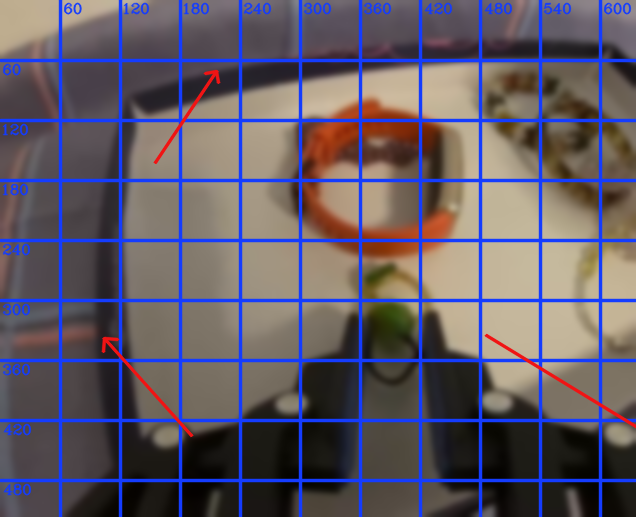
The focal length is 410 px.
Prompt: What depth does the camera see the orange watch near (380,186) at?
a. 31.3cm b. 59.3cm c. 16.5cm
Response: c

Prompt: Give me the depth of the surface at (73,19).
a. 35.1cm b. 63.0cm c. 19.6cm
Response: c

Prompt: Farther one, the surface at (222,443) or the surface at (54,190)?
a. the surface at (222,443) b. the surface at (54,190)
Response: b

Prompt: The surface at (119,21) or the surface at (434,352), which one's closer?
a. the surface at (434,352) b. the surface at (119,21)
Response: a

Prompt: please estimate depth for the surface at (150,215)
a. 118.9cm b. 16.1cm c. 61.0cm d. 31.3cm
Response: b

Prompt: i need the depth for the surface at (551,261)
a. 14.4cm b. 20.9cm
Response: a

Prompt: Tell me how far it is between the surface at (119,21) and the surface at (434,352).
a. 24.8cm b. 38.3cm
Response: a

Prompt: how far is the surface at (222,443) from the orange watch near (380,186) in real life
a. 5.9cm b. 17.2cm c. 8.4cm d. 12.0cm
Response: d

